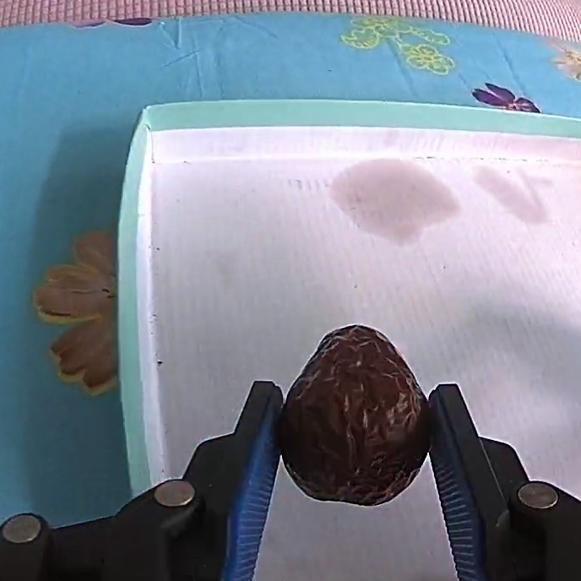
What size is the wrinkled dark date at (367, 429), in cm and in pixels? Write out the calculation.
Real size ≈ 3.3 cm
Endpoints: (295, 382), (421, 464)
Size in the image = sqrt((421 - 295)^2 + (464 - 382)^2) = 150 px
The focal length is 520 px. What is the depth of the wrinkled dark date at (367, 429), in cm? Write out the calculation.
Depth = focal length * real size / size in the image = 520 * 3.3 / 150 = 11.4 cm
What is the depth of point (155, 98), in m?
0.245
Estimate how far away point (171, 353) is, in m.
0.168
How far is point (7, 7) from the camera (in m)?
0.292
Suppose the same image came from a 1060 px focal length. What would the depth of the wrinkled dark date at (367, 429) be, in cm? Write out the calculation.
Depth = focal length * real size / size in the image = 1060 * 3.3 / 150 = 23.3 cm
